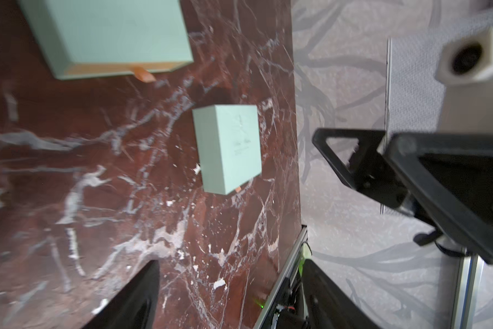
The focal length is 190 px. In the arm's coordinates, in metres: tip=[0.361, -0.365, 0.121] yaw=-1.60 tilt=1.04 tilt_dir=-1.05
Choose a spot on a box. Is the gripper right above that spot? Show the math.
Box: pixel (226, 125)
Where the gripper would land: (125, 228)
Error right in the picture ≈ 0.090 m
Error up in the picture ≈ 0.091 m
Picture right, in the arm's axes = (cos(yaw), sin(yaw)) = (cos(-1.60), sin(-1.60)) = (-0.029, -1.000)
Picture up, in the arm's axes = (-sin(yaw), cos(yaw)) = (1.000, -0.029)
Move = error right · picture right + error up · picture up = 0.090 · (-0.029, -1.000) + 0.091 · (1.000, -0.029) = (0.088, -0.093) m
Target = tip + move = (0.361, -0.365) + (0.088, -0.093) = (0.449, -0.458) m
Distance to move = √(0.088² + (-0.093)²) = 0.128 m
Lined up (within 0.02 m)? 0.128 ≥ 0.02, so no
